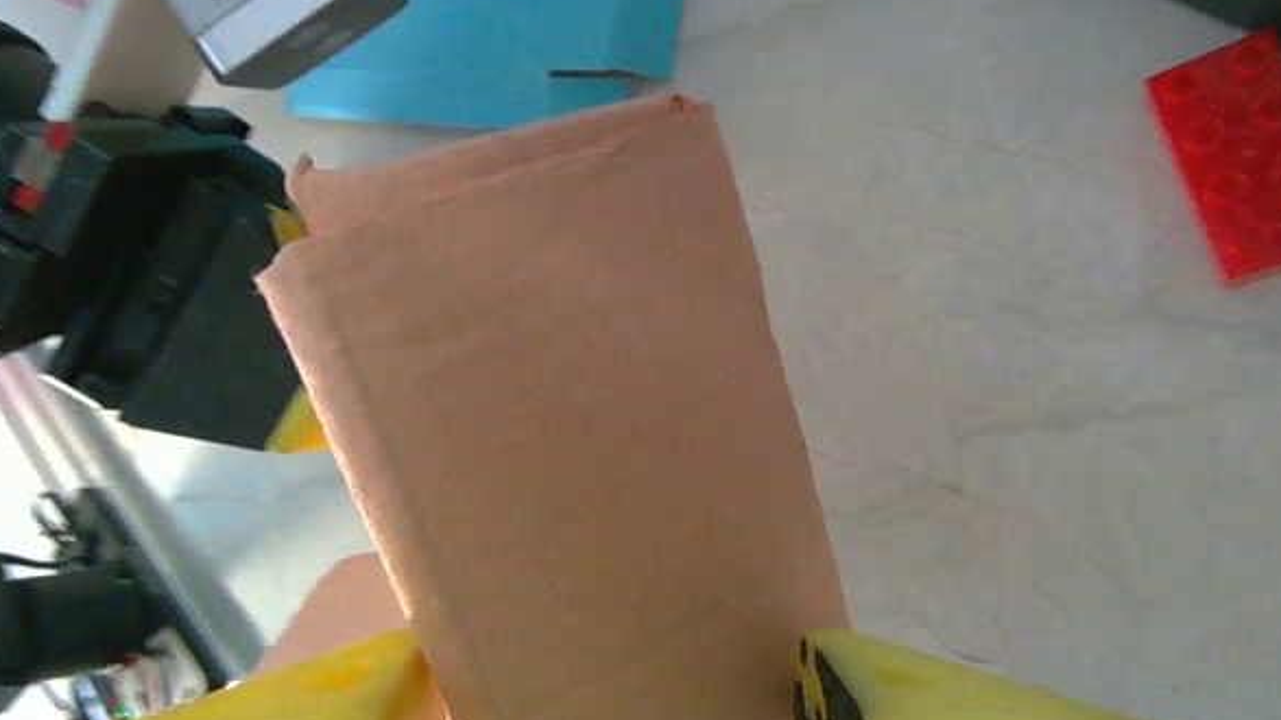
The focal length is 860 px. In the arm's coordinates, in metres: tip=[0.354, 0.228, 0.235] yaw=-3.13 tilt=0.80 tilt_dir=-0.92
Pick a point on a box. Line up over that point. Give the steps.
Box: at (570, 415)
Going straight down, the gripper lands at: (616, 675)
Gap right in the image ≈ 0.003 m
Gap up in the image ≈ 0.027 m
Image right, in the arm's axes = (cos(yaw), sin(yaw)) = (cos(-3.13), sin(-3.13)) = (-1.000, -0.012)
Image up, in the arm's axes = (-sin(yaw), cos(yaw)) = (0.012, -1.000)
Move = gap right · image right + gap up · image up = 0.003 · (-1.000, -0.012) + 0.027 · (0.012, -1.000) = (-0.003, -0.027) m
Target = tip + move = (0.354, 0.228) + (-0.003, -0.027) = (0.351, 0.201) m
Length of the move = √((-0.003)² + (-0.027)²) = 0.027 m
Lined up to begin with (within 0.02 m)? 0.027 ≥ 0.02, so no
